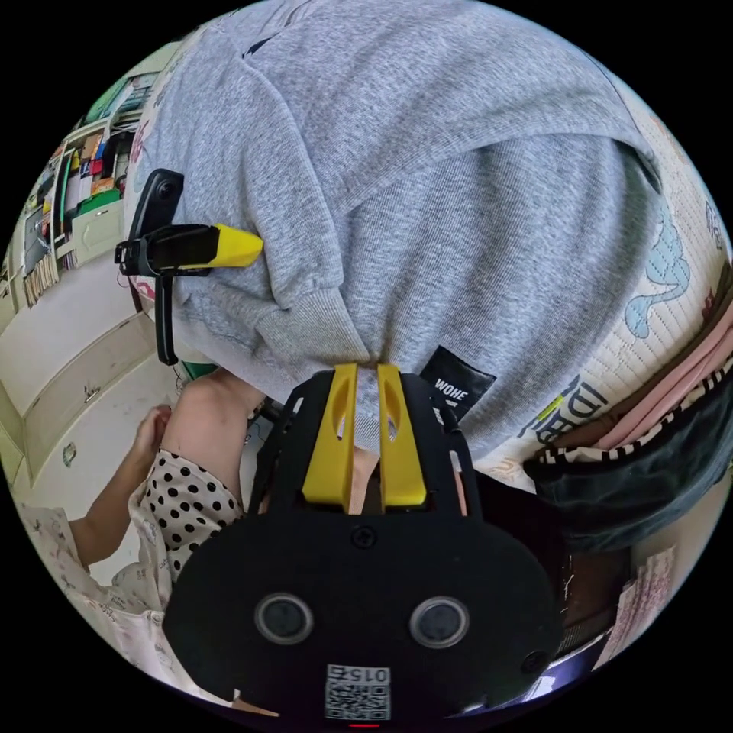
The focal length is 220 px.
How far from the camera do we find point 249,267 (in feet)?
0.520

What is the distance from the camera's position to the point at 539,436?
184 mm

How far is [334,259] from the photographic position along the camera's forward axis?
0.424 feet

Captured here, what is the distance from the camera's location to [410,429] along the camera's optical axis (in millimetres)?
82

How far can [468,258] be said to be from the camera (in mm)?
115

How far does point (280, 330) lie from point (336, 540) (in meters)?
0.163

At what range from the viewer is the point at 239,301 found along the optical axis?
160 millimetres

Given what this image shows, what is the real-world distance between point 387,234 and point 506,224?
0.237ft

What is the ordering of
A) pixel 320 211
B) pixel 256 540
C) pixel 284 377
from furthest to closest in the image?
pixel 284 377, pixel 320 211, pixel 256 540

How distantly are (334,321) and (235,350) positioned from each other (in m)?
0.172

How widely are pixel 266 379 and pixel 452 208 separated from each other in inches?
10.16

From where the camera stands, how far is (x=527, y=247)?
9.1 centimetres

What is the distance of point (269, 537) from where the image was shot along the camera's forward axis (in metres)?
0.043

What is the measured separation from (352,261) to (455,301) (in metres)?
0.076

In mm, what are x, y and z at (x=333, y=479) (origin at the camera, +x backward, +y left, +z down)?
(-65, 11, 34)

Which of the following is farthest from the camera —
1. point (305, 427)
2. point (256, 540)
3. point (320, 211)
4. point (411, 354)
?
point (411, 354)

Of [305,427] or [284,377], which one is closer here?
[305,427]

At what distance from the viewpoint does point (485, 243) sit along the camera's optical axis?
10.4 cm

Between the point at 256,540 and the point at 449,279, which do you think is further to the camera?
the point at 449,279

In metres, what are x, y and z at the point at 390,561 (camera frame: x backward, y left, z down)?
(-0.039, -0.005, 0.044)

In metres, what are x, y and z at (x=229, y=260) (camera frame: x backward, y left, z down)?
(-0.120, 0.096, -0.078)

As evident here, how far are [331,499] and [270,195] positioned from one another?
18.4cm

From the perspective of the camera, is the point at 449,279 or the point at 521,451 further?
the point at 521,451
